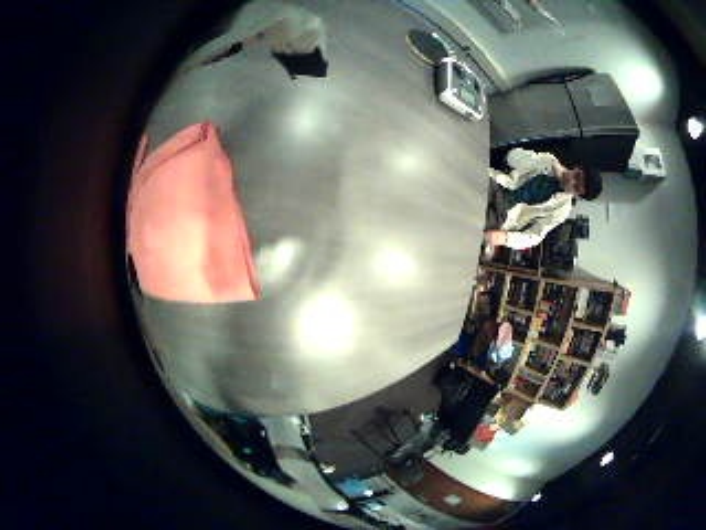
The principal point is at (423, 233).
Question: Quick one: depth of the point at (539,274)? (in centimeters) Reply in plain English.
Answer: Around 146.4cm.

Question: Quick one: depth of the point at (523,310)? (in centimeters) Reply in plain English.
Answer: Around 151.1cm.

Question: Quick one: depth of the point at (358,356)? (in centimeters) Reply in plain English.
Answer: Around 25.6cm.

